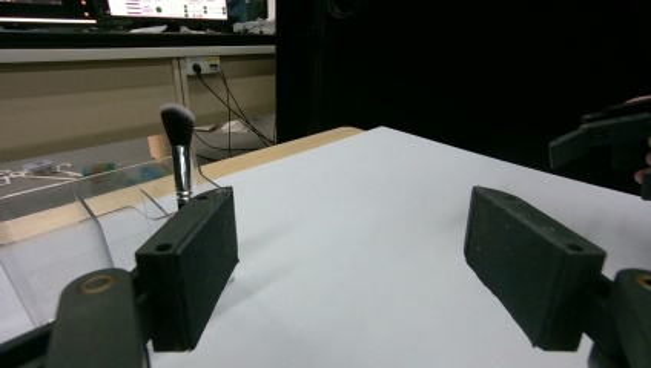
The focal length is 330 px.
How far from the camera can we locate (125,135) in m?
1.522

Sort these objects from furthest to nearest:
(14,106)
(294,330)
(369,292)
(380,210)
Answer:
(14,106), (380,210), (369,292), (294,330)

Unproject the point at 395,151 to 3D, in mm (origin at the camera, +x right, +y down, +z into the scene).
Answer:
(122, -59, 587)

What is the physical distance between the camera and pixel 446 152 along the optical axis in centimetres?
59.0

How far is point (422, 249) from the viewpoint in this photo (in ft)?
1.156

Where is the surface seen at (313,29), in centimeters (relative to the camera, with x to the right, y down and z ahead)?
(-4.9, -65.1, 139.8)

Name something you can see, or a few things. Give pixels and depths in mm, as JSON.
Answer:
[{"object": "organizer", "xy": [92, 230], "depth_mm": 190}, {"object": "brush", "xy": [180, 151], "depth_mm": 263}]

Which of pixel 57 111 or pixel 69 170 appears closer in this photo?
pixel 57 111

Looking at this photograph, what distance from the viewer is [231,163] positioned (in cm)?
56.6

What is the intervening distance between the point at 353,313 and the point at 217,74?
5.401 ft

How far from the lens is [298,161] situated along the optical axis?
53.7 centimetres

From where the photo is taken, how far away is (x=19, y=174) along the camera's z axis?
1.861m

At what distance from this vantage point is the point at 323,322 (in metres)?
0.258

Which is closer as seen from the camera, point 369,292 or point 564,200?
point 369,292

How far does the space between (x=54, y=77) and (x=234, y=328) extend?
1506mm

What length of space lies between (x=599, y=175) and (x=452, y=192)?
583 millimetres

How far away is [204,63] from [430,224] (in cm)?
150.0

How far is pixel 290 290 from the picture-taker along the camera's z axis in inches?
11.26
